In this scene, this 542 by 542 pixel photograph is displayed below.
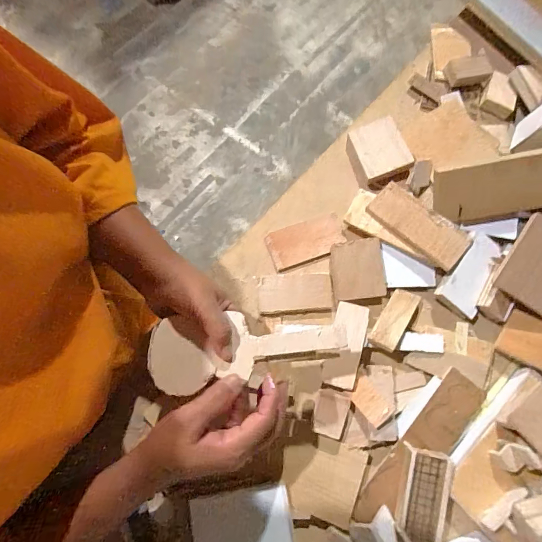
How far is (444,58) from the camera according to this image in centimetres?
53.4

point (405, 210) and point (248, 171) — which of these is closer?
point (405, 210)

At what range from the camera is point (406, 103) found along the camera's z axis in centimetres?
52.5

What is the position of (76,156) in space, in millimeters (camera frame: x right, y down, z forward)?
(-187, -110, 340)

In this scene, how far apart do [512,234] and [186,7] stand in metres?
1.777

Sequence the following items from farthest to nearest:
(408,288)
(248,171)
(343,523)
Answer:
(248,171), (408,288), (343,523)

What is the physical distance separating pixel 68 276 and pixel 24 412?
10.5 cm

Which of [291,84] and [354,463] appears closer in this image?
[354,463]

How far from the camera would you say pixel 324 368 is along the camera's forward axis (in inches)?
16.67

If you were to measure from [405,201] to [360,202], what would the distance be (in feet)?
0.189

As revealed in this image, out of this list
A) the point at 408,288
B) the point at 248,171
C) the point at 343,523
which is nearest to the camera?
the point at 343,523

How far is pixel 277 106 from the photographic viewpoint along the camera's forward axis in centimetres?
150.9

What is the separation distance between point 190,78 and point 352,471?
1.626m

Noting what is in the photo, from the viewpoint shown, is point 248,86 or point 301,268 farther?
point 248,86

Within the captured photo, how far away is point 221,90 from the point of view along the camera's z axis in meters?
1.551

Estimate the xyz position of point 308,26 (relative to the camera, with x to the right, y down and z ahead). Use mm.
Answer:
(178, -1141, 1658)

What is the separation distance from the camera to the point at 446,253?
431mm

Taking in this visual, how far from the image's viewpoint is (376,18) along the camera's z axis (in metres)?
1.597

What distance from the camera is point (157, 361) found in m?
0.338

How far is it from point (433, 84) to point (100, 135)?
1.543 ft

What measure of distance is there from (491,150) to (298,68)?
1.333m

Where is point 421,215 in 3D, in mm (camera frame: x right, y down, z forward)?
(193, -72, 455)

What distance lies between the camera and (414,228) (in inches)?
17.63
